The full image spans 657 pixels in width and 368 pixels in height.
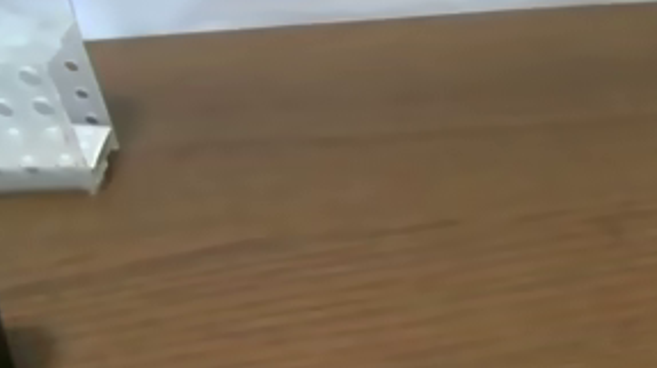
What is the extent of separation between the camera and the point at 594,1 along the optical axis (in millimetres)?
603

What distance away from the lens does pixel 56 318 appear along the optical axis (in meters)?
0.391

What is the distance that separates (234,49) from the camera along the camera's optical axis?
59.9cm

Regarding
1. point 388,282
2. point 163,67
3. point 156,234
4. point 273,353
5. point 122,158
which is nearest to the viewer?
point 273,353

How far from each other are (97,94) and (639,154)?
328 mm

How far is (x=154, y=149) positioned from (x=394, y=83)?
167mm

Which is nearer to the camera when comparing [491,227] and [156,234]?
[491,227]

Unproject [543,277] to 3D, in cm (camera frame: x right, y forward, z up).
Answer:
(10.9, 36.7, -4.8)

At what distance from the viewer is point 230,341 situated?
363mm

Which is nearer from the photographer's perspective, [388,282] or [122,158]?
[388,282]

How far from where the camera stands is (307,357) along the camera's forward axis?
349mm

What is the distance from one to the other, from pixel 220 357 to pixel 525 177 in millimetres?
203

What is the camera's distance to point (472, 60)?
0.550m

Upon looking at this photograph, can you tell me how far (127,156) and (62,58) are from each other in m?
0.077

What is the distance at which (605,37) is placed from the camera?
0.558 m

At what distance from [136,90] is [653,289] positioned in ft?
1.258

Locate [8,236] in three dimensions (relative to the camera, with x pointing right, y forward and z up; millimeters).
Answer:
(-174, 448, -30)

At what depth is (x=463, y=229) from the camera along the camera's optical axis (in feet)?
1.330

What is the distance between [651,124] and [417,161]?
15.6 centimetres

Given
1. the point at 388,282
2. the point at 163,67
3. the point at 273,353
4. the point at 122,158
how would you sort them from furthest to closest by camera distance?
the point at 163,67 → the point at 122,158 → the point at 388,282 → the point at 273,353

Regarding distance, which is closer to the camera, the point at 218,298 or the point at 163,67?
the point at 218,298

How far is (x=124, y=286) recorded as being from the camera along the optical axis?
403mm

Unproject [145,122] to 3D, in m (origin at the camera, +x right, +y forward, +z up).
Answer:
(-0.119, 0.531, 0.041)
